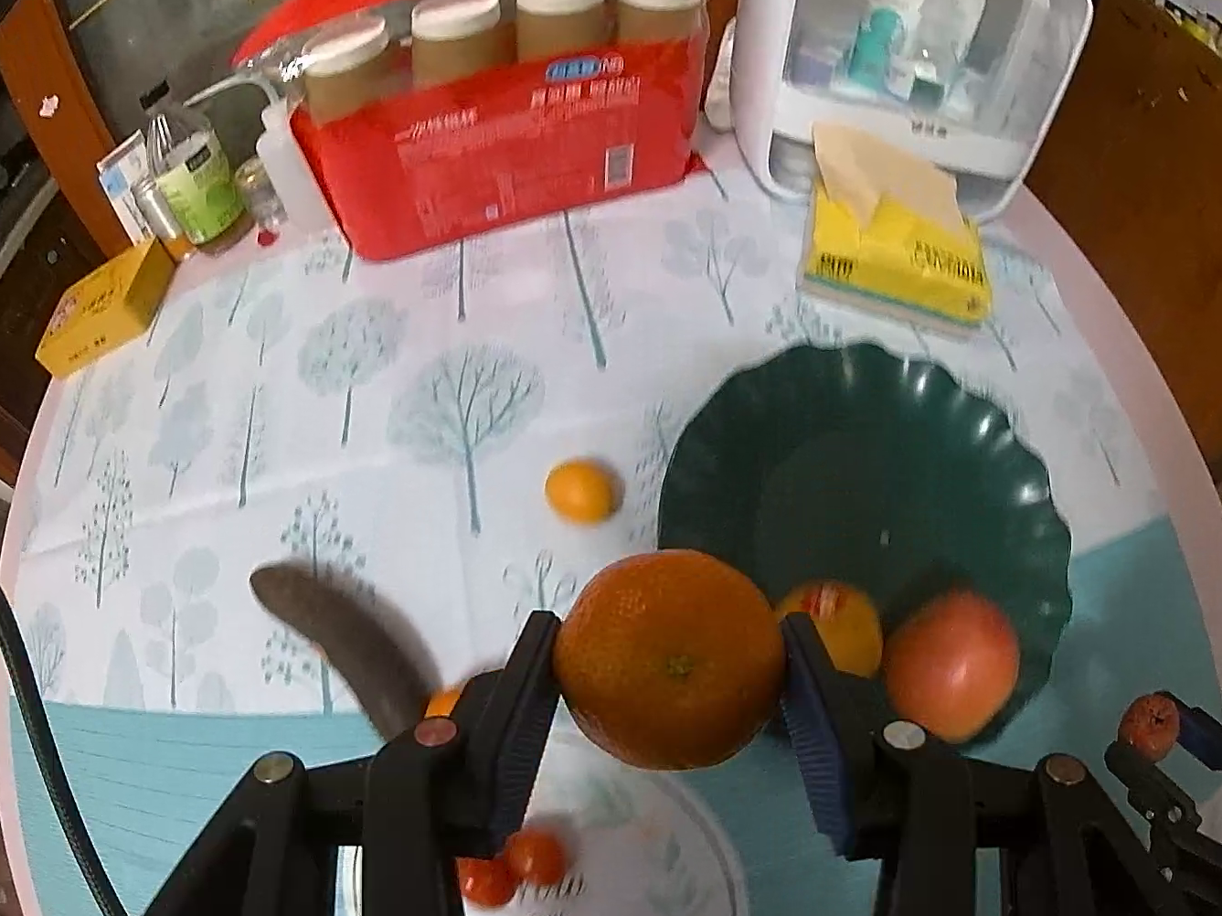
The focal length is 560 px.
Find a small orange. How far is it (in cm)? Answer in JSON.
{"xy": [580, 486], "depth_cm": 27.5}
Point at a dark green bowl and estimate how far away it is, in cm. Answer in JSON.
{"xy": [855, 465], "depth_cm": 30.7}
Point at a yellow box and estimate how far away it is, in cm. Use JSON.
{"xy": [916, 263], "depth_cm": 32.2}
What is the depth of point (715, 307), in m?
0.36
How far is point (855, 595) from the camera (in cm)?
23.1
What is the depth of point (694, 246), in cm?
38.8
